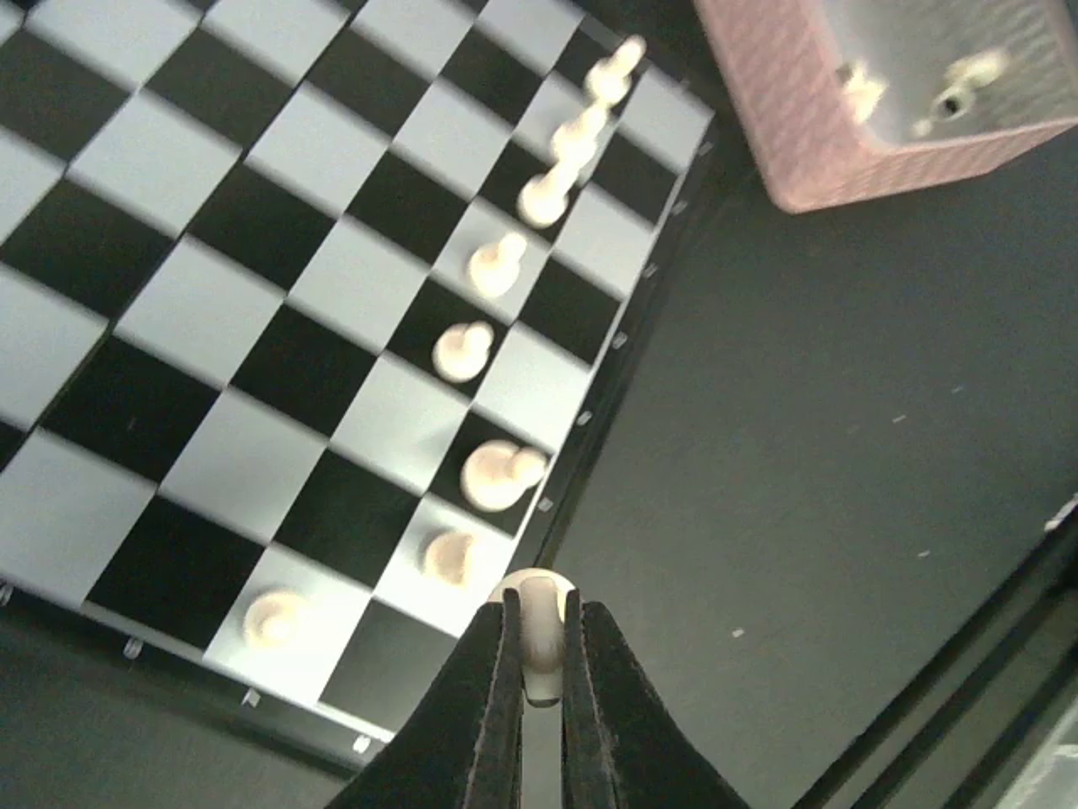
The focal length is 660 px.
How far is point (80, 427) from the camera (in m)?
0.167
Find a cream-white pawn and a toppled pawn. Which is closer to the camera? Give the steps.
Cream-white pawn: at (499, 471), depth: about 19.3 cm
Toppled pawn: at (608, 80), depth: about 24.3 cm
Comparison: 19.3 < 24.3
Answer: cream-white pawn
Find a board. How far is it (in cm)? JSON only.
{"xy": [256, 189], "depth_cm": 19.4}
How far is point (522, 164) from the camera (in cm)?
23.1
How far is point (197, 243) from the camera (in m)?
0.186
